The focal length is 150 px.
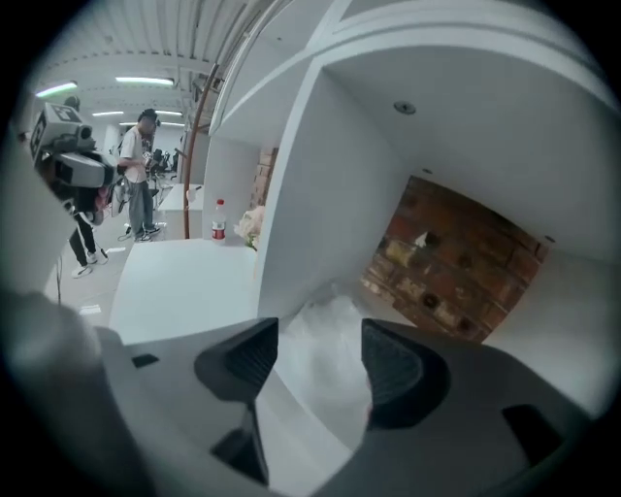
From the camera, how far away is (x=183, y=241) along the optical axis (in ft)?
1.98

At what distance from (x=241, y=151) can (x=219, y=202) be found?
256mm

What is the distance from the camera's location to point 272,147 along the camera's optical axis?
1.889 ft

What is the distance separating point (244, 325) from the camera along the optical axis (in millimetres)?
74

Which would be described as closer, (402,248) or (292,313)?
(292,313)

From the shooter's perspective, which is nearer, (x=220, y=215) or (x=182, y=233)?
(x=220, y=215)

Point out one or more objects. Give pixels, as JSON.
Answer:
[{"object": "brick wall", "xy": [456, 273]}]

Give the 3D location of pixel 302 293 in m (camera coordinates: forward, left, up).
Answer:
(0.170, 0.015, -0.056)

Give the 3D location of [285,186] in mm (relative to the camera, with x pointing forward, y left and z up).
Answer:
(88, 18, 38)

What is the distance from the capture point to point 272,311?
0.15 metres

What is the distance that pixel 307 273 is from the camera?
0.15 meters

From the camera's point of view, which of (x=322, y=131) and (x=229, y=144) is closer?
(x=322, y=131)

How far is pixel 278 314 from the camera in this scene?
0.16 m

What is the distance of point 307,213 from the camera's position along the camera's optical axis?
111 millimetres

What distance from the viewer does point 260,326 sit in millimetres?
78

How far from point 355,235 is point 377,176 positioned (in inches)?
3.02

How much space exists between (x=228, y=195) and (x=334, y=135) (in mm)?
730

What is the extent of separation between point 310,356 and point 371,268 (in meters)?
0.28
